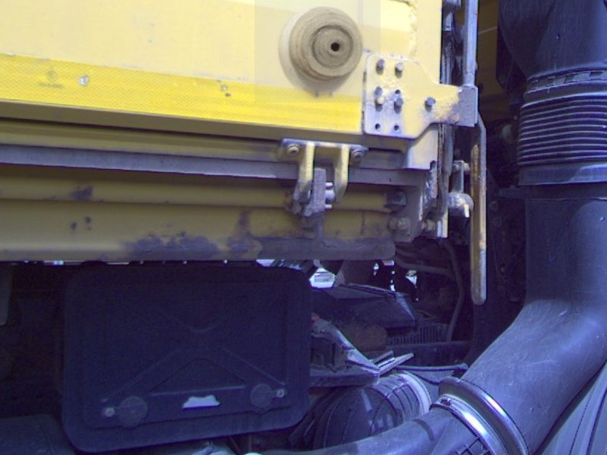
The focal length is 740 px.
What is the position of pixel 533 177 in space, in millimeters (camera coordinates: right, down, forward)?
(513, -106, 1604)

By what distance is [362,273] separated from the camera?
3223 mm

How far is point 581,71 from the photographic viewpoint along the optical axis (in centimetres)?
150

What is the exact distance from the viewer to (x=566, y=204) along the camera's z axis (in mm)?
1576

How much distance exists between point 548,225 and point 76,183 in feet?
3.36

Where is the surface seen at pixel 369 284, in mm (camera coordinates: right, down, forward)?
(304, 244, 3314)

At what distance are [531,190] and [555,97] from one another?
0.22 m

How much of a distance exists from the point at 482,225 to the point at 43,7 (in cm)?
128

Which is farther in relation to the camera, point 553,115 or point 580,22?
point 580,22

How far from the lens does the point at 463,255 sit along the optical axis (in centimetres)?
220

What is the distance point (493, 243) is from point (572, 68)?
667mm

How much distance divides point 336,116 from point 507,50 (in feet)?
1.75

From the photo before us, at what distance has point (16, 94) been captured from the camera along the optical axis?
130 centimetres

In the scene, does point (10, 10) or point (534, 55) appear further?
point (534, 55)

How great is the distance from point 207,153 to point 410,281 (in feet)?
6.24

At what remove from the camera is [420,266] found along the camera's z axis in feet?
8.65

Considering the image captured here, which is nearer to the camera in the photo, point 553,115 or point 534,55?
point 553,115

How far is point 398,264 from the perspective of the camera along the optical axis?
2.86 m

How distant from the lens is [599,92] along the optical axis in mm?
1500

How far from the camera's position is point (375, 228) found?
2858mm

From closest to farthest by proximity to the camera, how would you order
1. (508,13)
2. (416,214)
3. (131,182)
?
(131,182)
(508,13)
(416,214)

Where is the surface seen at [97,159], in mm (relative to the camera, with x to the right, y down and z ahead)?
(-330, -108, 1264)

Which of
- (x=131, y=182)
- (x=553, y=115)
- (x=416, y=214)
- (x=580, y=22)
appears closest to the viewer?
(x=131, y=182)
